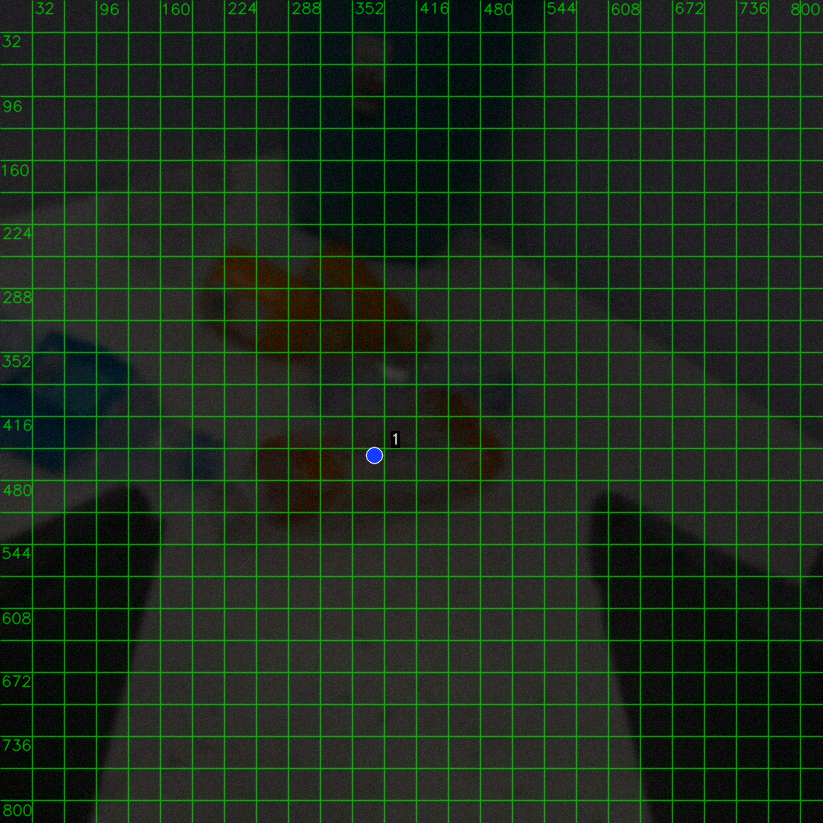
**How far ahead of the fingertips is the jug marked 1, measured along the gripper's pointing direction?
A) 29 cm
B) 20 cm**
B

